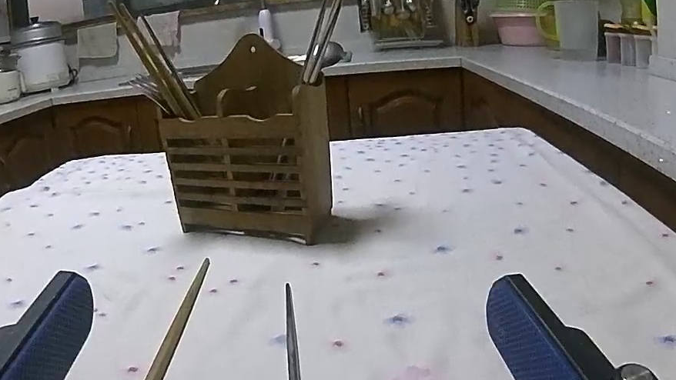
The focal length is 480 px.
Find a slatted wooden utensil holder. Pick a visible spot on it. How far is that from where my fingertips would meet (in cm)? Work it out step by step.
Where the fingertips would meet: pixel (290, 269), depth ≈ 12.9 cm
Slatted wooden utensil holder: pixel (248, 168), depth ≈ 41.8 cm
Forward = object depth − fingertip depth = 41.8 − 12.9 = 28.9 cm
Right of the fingertips ≈ -3.5 cm
Down from the fingertips ≈ -1.1 cm
Distance = √(forward² + right² + down²) = √(28.9² + (-3.5)² + (-1.1)²) = 29.1 cm
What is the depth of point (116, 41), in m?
2.059
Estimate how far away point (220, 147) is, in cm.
42.3
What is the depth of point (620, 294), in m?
0.248
